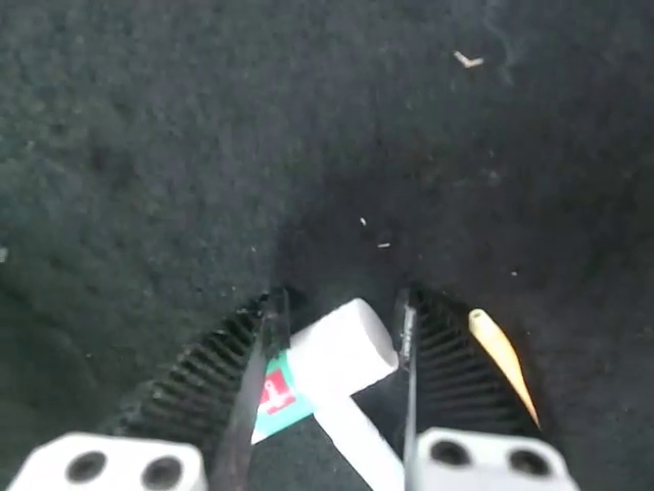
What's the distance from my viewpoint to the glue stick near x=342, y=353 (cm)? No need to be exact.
It's about 12 centimeters away.
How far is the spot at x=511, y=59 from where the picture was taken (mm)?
Its depth is about 91 millimeters.
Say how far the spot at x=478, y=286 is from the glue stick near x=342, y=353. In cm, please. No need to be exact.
About 4 centimeters apart.
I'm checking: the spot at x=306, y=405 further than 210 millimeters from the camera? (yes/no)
no
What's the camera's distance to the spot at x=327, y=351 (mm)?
Roughly 117 millimeters.
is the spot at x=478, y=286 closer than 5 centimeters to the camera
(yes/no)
no
